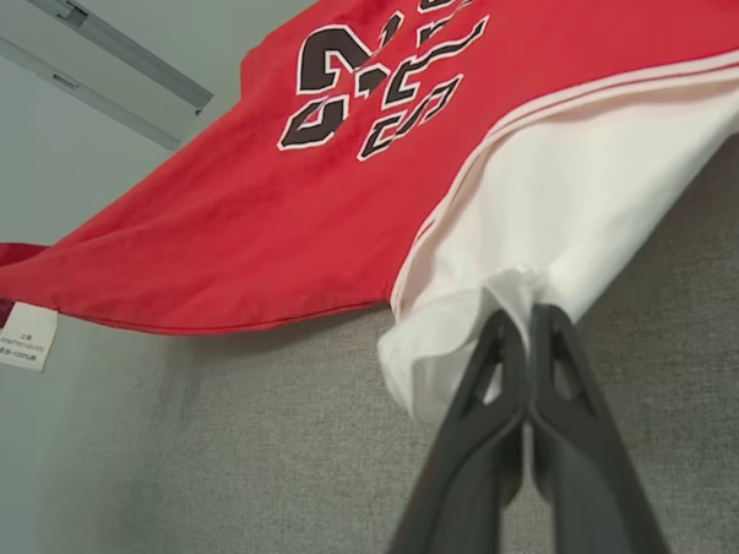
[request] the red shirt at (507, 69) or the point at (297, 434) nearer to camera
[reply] red shirt at (507, 69)
